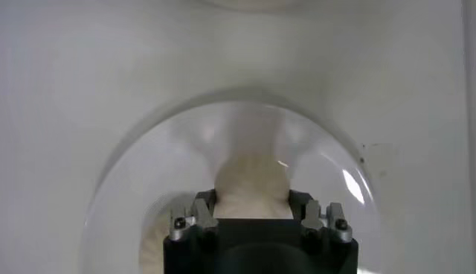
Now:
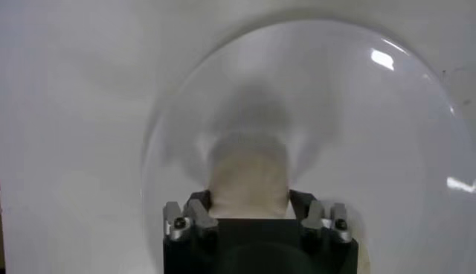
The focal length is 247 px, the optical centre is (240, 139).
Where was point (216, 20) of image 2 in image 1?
[168, 92]
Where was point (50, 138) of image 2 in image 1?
[2, 187]
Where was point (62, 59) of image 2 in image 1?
[26, 116]
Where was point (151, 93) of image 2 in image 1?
[104, 151]
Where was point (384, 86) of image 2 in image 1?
[308, 158]
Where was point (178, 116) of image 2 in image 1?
[123, 175]
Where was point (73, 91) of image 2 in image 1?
[32, 145]
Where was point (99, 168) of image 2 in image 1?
[46, 217]
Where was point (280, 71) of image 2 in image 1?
[219, 140]
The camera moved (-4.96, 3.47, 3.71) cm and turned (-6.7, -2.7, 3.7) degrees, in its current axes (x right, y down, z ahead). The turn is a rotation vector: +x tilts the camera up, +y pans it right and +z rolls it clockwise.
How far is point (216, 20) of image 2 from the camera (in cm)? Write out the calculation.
Same point in image 1: (168, 92)
Lens distortion: small
Without the rotation = (168, 92) rotated by (6.7, 2.7, -3.7) degrees = (175, 67)
Shift in y = 67 − 20 = 47 px
Pixels from centre = 67 − 139 = -72 px
Depth = (focal length × move down − pixels from centre × move ahead) ÷ shift = (247 × 3.47 − (-72) × 3.71) ÷ 47 = (857.09 − (-267.12)) ÷ 47 = 1124.21 ÷ 47 = 23.9 cm
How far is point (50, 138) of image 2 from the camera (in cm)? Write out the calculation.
Same point in image 1: (2, 187)
Lens distortion: small
Without the rotation = (2, 187) rotated by (6.7, 2.7, -3.7) degrees = (30, 170)
Shift in y = 170 − 138 = 32 px
Pixels from centre = 170 − 139 = 31 px
Depth = (focal length × move down − pixels from centre × move ahead) ÷ shift = (247 × 3.47 − 31 × 3.71) ÷ 32 = (857.09 − 115.01) ÷ 32 = 742.08 ÷ 32 = 23.2 cm
